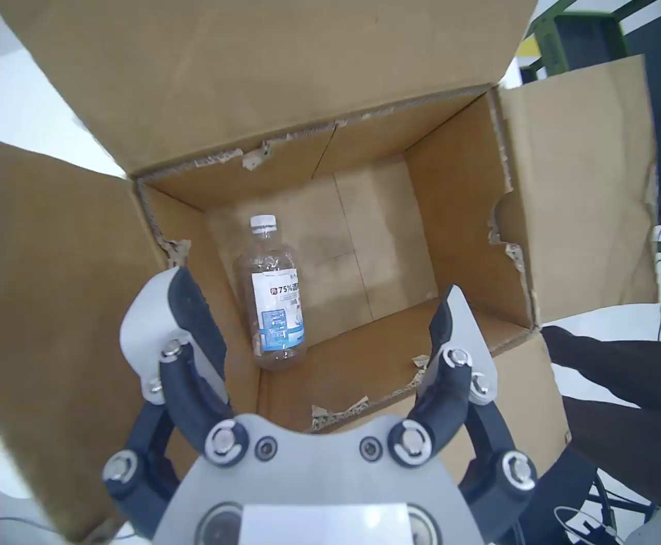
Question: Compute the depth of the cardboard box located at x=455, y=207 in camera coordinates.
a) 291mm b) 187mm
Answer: a

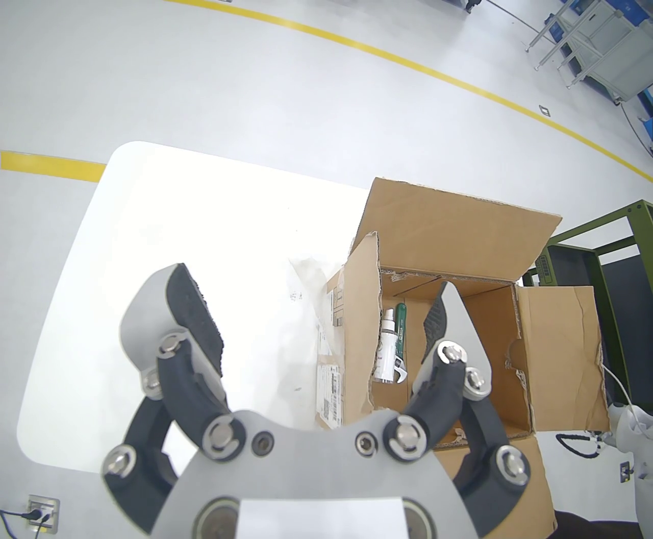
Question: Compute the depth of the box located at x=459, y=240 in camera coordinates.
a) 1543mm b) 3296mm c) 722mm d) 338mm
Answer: d

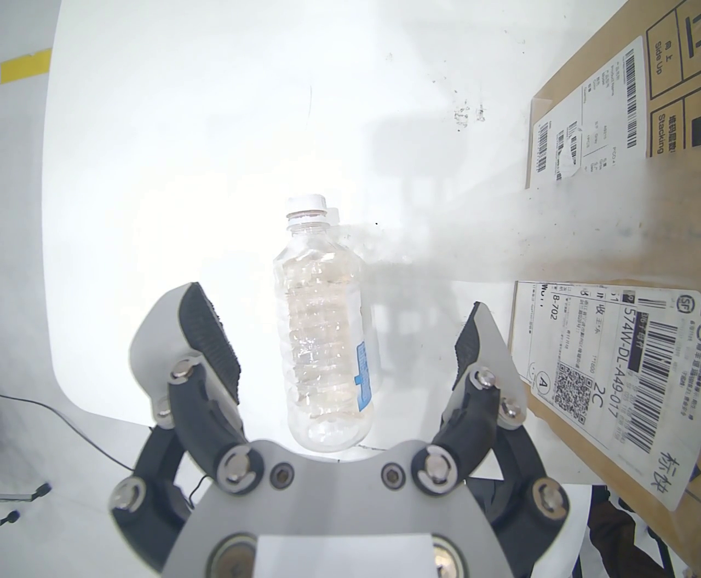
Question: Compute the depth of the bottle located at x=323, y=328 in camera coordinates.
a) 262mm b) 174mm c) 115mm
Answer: b

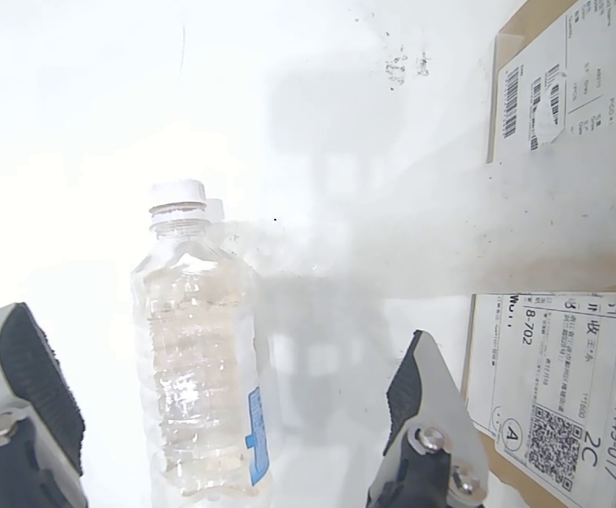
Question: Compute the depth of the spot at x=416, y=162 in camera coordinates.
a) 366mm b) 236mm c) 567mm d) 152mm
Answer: b

